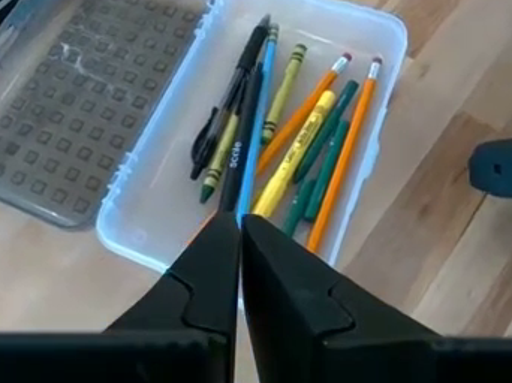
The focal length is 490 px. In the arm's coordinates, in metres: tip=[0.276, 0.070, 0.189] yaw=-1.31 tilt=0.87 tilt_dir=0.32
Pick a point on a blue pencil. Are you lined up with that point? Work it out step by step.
Blue pencil: at (244, 202)
Where the gripper would land if lowered straight down: (240, 356)
Error right in the picture ≈ 0.005 m
Error up in the picture ≈ 0.084 m
Picture right, in the arm's axes = (cos(yaw), sin(yaw)) = (cos(-1.31), sin(-1.31)) = (0.258, -0.966)
Picture up, in the arm's axes = (-sin(yaw), cos(yaw)) = (0.966, 0.258)
Move = error right × picture right + error up × picture up = 0.005 × (0.258, -0.966) + 0.084 × (0.966, 0.258) = (0.082, 0.017) m
New position = tip + move = (0.276, 0.070) + (0.082, 0.017) = (0.358, 0.087) m
Length of the move = √(0.082² + 0.017²) = 0.084 m
Lined up (within 0.02 m)? 0.084 ≥ 0.02, so no
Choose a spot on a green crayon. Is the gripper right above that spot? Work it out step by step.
Green crayon: at (327, 129)
Where the gripper would land if lowered straight down: (240, 356)
Error right in the picture ≈ 0.063 m
Error up in the picture ≈ 0.138 m
Picture right, in the arm's axes = (cos(yaw), sin(yaw)) = (cos(-1.31), sin(-1.31)) = (0.258, -0.966)
Picture up, in the arm's axes = (-sin(yaw), cos(yaw)) = (0.966, 0.258)
Move = error right × picture right + error up × picture up = 0.063 × (0.258, -0.966) + 0.138 × (0.966, 0.258) = (0.150, -0.025) m
New position = tip + move = (0.276, 0.070) + (0.150, -0.025) = (0.426, 0.045) m
Length of the move = √(0.150² + (-0.025)²) = 0.152 m
Lined up (within 0.02 m)? 0.152 ≥ 0.02, so no
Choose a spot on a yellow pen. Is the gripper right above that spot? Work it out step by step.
Yellow pen: at (274, 190)
Where the gripper would land if lowered straight down: (240, 356)
Error right in the picture ≈ 0.024 m
Error up in the picture ≈ 0.092 m
Picture right, in the arm's axes = (cos(yaw), sin(yaw)) = (cos(-1.31), sin(-1.31)) = (0.258, -0.966)
Picture up, in the arm's axes = (-sin(yaw), cos(yaw)) = (0.966, 0.258)
Move = error right × picture right + error up × picture up = 0.024 × (0.258, -0.966) + 0.092 × (0.966, 0.258) = (0.095, 0.001) m
New position = tip + move = (0.276, 0.070) + (0.095, 0.001) = (0.371, 0.071) m
Length of the move = √(0.095² + 0.001²) = 0.095 m
Lined up (within 0.02 m)? 0.095 ≥ 0.02, so no
